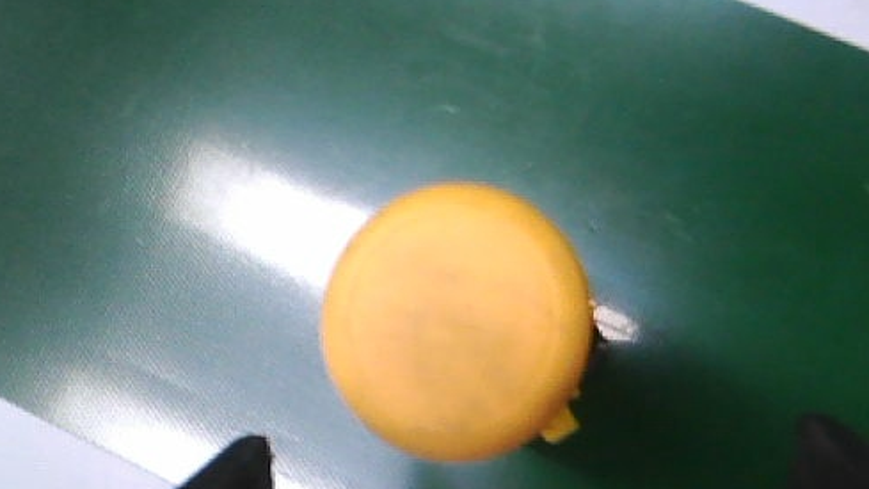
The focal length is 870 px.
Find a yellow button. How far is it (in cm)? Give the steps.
Pixel: (457, 324)
Opposite edges: (457, 184), (457, 459)
Apparent size = 459 - 184 = 275 px
Physical size ≈ 3.3 cm
Distance = focal length * physical size / apparent size = 870 * 3.3 / 275 = 10.4 cm
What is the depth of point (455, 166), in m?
0.197
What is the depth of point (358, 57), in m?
0.202
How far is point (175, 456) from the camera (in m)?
0.193
